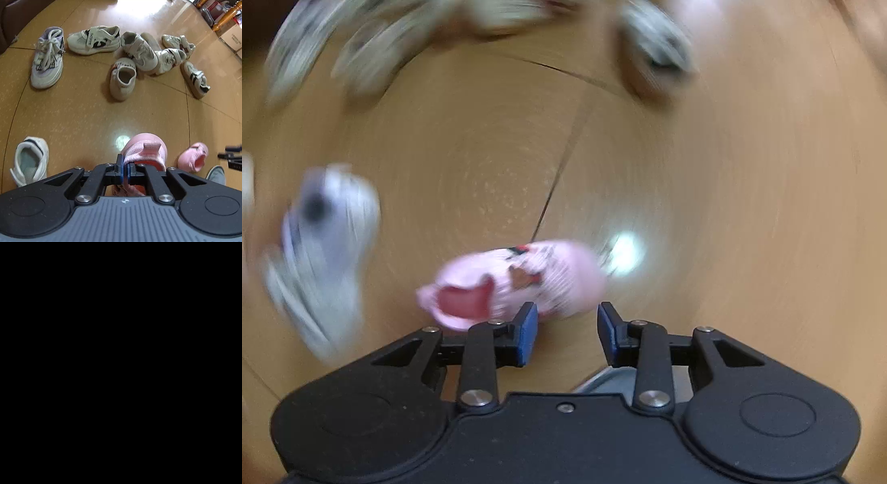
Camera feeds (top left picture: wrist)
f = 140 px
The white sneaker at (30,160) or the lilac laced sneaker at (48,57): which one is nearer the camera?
white sneaker
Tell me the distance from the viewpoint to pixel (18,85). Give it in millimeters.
266
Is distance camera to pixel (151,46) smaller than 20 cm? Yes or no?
no
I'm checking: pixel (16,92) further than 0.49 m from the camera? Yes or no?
no
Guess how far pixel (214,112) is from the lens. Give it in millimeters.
499
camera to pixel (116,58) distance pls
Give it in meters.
0.389
